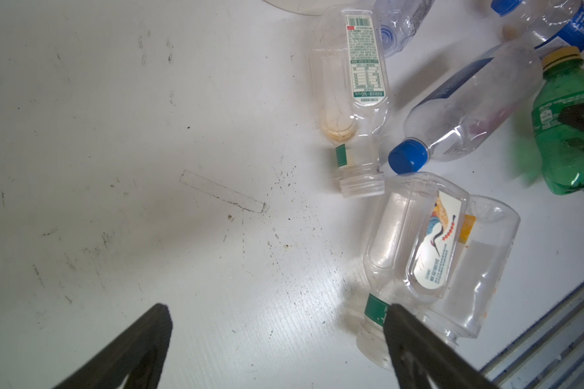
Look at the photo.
- For alignment with the white bottle at pixel (455, 118), would you move the gripper left or right?
= right
- What advance is still needed to bring the fingertips level with the white bottle at pixel (455, 118) (meters)? Number only.
= 0.146
